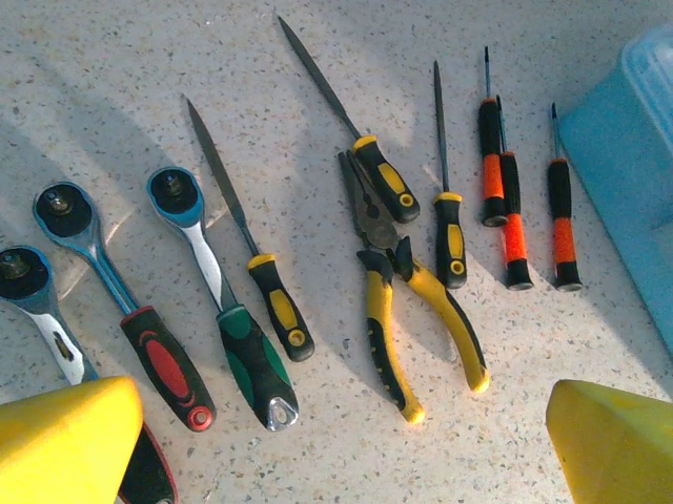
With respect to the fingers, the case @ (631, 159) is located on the right.
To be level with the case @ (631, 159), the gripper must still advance 18.5 centimeters.
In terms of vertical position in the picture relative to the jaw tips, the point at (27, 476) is further down.
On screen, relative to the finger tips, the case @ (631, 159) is higher.
